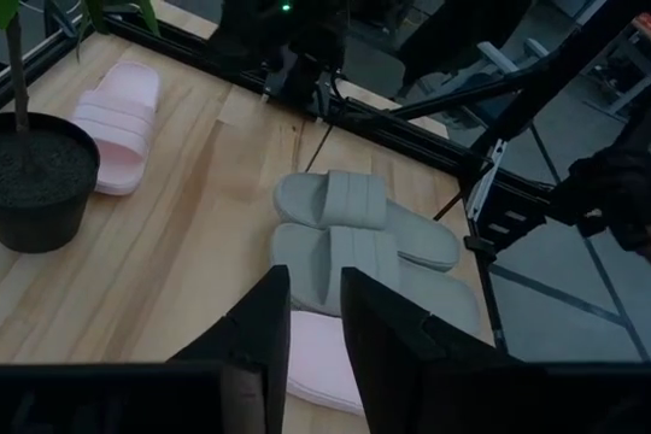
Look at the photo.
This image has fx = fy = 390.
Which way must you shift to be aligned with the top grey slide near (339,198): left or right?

Right

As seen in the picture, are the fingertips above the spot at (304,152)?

No

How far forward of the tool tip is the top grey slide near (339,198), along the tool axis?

Roughly 34.9 cm

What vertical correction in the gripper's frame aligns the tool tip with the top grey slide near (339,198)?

Down by 7.8 cm

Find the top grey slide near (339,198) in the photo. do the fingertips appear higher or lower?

Lower

